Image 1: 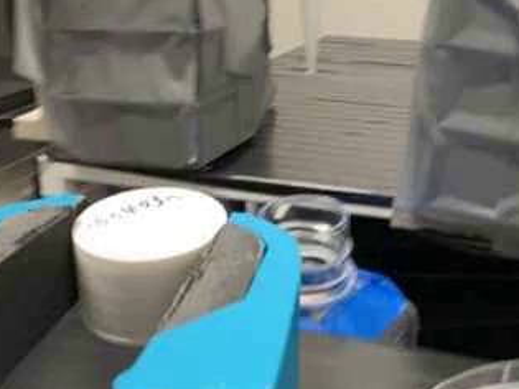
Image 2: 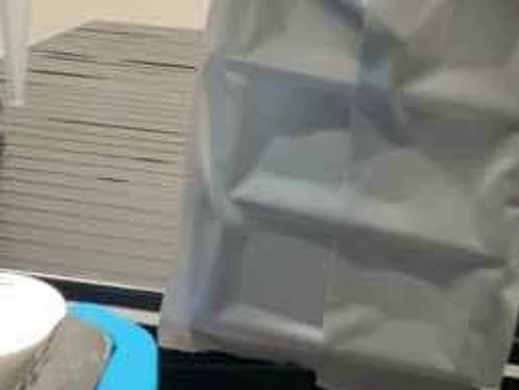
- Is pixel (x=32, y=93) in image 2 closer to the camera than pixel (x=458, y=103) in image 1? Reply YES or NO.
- NO
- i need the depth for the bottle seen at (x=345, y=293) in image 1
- 26.9 centimetres
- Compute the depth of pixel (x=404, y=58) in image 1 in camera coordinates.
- 70.4 centimetres
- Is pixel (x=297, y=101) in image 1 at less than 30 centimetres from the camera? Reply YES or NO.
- NO
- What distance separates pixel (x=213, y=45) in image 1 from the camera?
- 37.2 centimetres
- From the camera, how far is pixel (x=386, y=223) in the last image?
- 22.5 centimetres
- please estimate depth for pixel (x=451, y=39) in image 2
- 20.7 centimetres
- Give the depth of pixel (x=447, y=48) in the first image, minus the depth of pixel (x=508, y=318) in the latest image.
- 5.8 centimetres
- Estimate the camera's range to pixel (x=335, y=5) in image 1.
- 87.9 centimetres
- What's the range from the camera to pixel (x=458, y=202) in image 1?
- 30.7 centimetres
